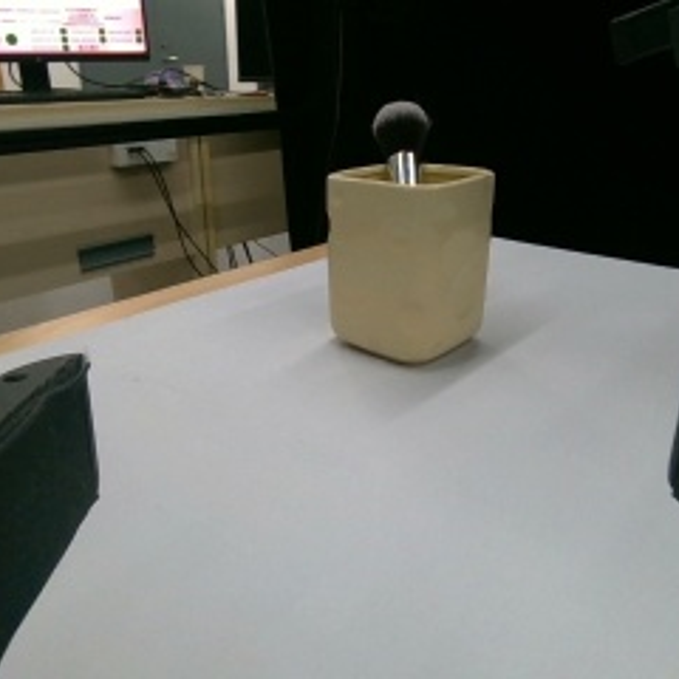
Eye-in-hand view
If someone viewed this photo upside down, would the monitor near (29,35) look higher than the cup to them?
Options: yes | no
no
In 'from the camera, the monitor is on the ___ of the cup', which option is correct, right or left?
Options: right | left
left
Which side of the monitor, left or right from the camera's view, can a gripper come in from sideways with no risk of bumping the cup?
Options: right | left
left
Were the two exactly the same model, which would appear bigger in this gripper's view, the cup or the monitor?
Options: the monitor | the cup
the cup
If the photo were read like a map with north at the top, which of the monitor or the cup would be further north?
Options: the cup | the monitor
the monitor
Suppose a cable pulls the monitor and the cup toward the lens at the same speed. Does the monitor arrive first?
Options: yes | no
no
